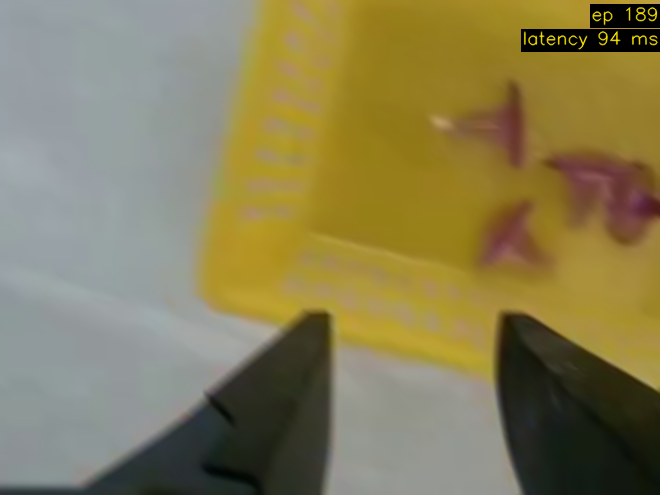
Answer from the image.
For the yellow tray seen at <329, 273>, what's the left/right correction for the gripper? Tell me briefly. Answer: It comes to 2.1 cm left.
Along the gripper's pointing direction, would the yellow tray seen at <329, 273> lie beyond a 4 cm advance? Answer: yes
